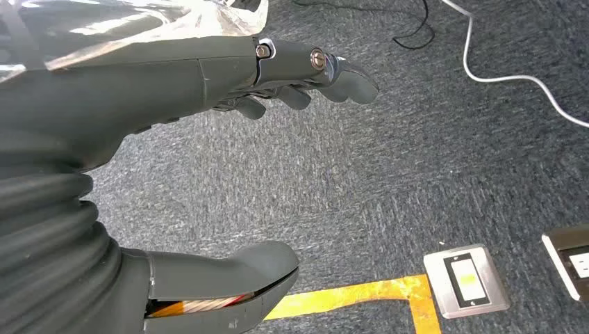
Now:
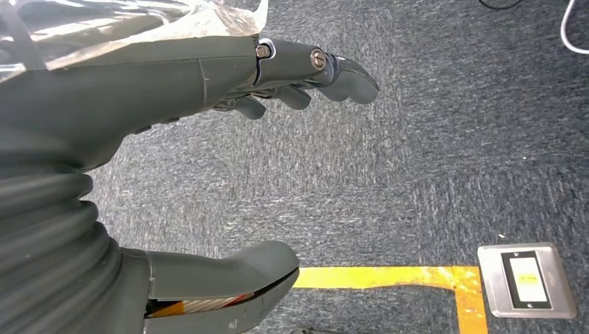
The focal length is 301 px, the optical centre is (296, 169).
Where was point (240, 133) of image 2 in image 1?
[197, 173]
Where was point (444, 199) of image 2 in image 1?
[389, 216]
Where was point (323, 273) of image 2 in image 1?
[287, 302]
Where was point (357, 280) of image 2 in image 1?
[320, 303]
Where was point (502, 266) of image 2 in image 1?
[445, 271]
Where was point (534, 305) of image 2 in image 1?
[476, 302]
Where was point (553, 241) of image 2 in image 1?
[483, 242]
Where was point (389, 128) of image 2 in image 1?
[335, 156]
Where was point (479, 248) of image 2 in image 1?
[425, 257]
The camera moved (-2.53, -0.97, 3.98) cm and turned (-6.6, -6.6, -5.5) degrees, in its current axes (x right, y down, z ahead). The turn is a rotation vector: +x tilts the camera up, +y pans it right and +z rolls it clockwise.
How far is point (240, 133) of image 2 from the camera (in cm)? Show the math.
In image 1: (197, 173)
Lens distortion: small
Corrected for the turn = (197, 173) rotated by (6.6, 6.6, 5.5) degrees = (235, 131)
Parallax in x = 235 - 240 = -5 px, too small to triangulate
Depth by eye ≈ 89.7 cm
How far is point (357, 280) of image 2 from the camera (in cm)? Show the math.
In image 1: (320, 303)
Lens distortion: small
Corrected for the turn = (320, 303) rotated by (6.6, 6.6, 5.5) degrees = (342, 268)
Parallax in x = 342 - 357 = -15 px
Pixels from centre = 342 - 296 = 46 px
Depth = (focal length × move right - pixels from centre × move ahead) / parallax = (301 × (-2.53) - 46 × 3.98) / (-15) = (-761.53 - 183.08) / (-15) = -944.61 / (-15) = 63.0 cm
